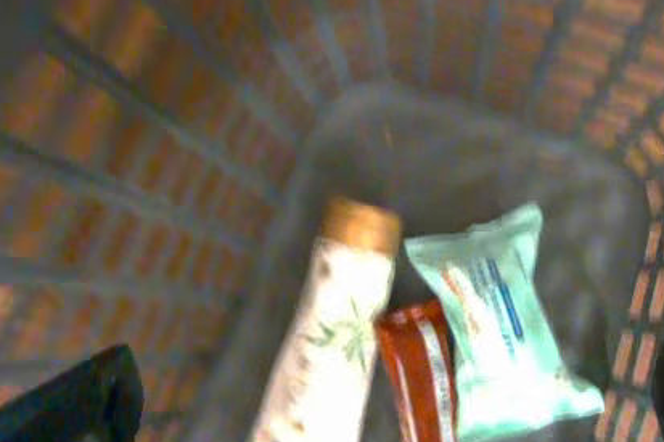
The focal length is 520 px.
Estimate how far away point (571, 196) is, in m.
0.35
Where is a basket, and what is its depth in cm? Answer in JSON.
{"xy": [126, 139], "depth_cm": 20.4}
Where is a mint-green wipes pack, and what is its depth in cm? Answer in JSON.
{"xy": [504, 323], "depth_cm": 29.6}
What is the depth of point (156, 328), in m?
0.26
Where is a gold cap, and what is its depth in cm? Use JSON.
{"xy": [362, 225], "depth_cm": 31.1}
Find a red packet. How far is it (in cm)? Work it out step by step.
Position in the image: (423, 378)
Endpoints: (394, 394), (454, 386)
Apparent size = √((454 - 394)² + (394 - 386)²) = 61 px
Actual size ≈ 3.5 cm
Depth = focal length · actual size / apparent size = 520 · 3.5 / 61 = 29.8 cm
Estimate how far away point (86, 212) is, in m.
0.20
